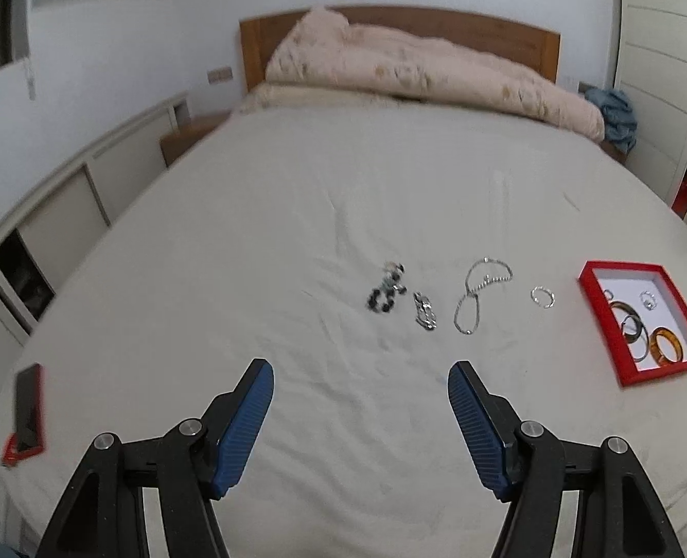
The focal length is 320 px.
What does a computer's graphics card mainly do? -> It processes and renders the images shown on the screen.
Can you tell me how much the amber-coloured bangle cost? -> No, I can't tell its price from the picture.
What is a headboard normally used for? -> It stands at the head of a bed to give support when sitting up and to protect the wall.
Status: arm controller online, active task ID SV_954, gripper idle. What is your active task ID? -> It's SV_954.
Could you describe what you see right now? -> I see a bed with a pale sheet, several pieces of jewelry laid out on it, a red-rimmed box holding bangles, and two black gripper fingers in front of me.
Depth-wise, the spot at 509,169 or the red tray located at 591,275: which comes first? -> the red tray located at 591,275
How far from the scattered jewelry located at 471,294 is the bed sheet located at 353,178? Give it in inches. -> 15.4 inches
